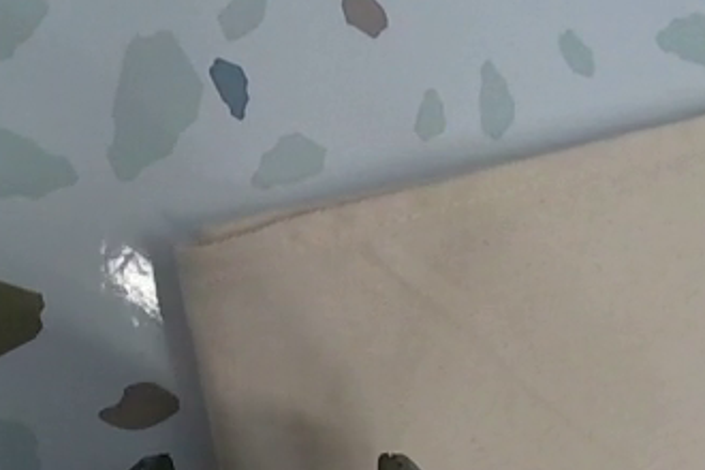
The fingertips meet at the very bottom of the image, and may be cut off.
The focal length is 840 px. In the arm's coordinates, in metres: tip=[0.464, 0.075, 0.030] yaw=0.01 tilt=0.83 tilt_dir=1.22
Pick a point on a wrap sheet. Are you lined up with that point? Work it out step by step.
Wrap sheet: pixel (686, 353)
Where the gripper would land if lowered vertically: (251, 448)
Error right in the picture ≈ 0.112 m
Error up in the picture ≈ 0.015 m
Picture right, in the arm's axes = (cos(yaw), sin(yaw)) = (cos(0.01), sin(0.01)) = (1.000, 0.010)
Picture up, in the arm's axes = (-sin(yaw), cos(yaw)) = (-0.010, 1.000)
Move = error right × picture right + error up × picture up = 0.112 × (1.000, 0.010) + 0.015 × (-0.010, 1.000) = (0.112, 0.016) m
Goal = tip + move = (0.464, 0.075) + (0.112, 0.016) = (0.576, 0.091) m
Distance to move = √(0.112² + 0.016²) = 0.113 m
Lined up (within 0.02 m)? 0.113 ≥ 0.02, so no
